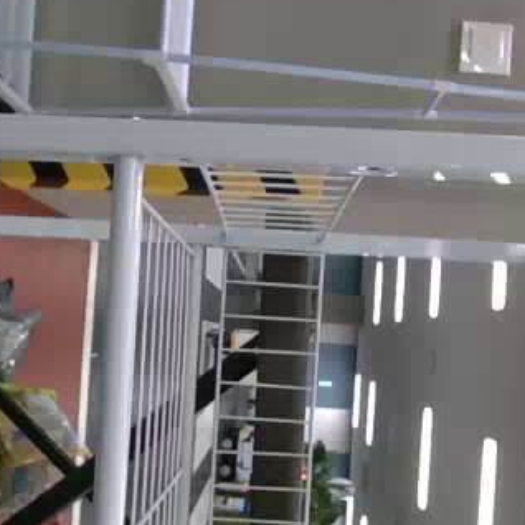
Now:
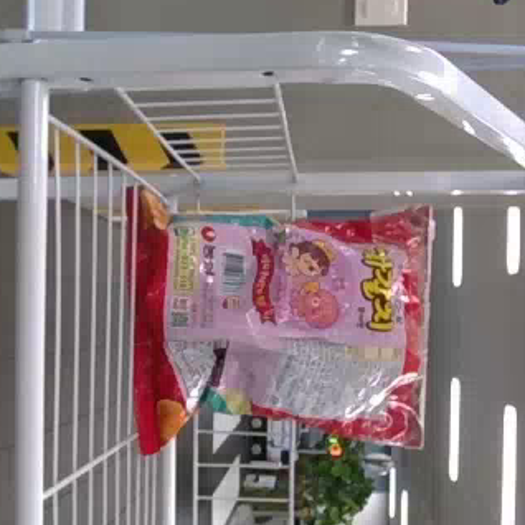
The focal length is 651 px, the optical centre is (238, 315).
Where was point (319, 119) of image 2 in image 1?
hidden
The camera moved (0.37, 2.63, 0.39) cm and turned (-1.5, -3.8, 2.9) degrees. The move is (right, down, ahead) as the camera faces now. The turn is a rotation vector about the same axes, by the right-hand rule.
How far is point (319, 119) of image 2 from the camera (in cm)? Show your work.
Same point in image 1: hidden, so can't triangulate
Depth: about 149.5 cm
